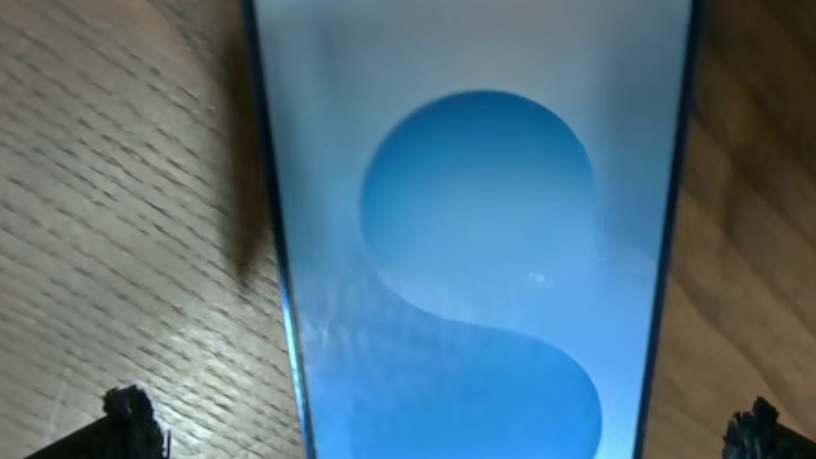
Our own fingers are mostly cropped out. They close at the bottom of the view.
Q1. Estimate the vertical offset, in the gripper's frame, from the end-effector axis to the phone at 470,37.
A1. up 0.058 m

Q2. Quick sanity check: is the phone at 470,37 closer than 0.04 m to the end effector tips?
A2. no

